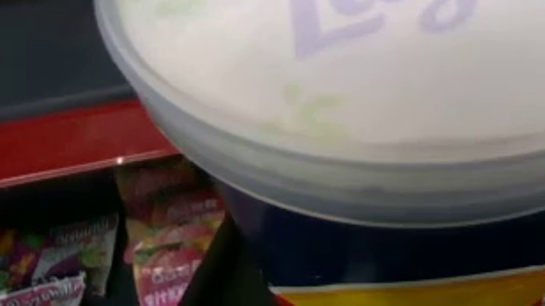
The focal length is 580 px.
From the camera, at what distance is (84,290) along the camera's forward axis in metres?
0.762

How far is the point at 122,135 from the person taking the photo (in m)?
0.379

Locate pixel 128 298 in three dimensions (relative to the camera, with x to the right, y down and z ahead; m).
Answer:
(-0.179, 0.187, 0.765)

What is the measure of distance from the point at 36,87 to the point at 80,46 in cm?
4.5

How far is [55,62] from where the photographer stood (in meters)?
0.414

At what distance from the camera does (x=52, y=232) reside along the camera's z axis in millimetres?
874

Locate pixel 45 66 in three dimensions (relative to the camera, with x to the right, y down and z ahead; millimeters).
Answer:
(-149, -58, 415)

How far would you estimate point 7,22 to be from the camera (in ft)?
1.551

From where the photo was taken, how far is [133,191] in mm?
859

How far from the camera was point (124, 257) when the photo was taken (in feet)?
2.636

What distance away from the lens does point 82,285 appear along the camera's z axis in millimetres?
756

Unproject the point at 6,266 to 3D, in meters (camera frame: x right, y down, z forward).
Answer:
(-0.354, 0.155, 0.840)

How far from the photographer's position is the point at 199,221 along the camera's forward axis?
0.793 m
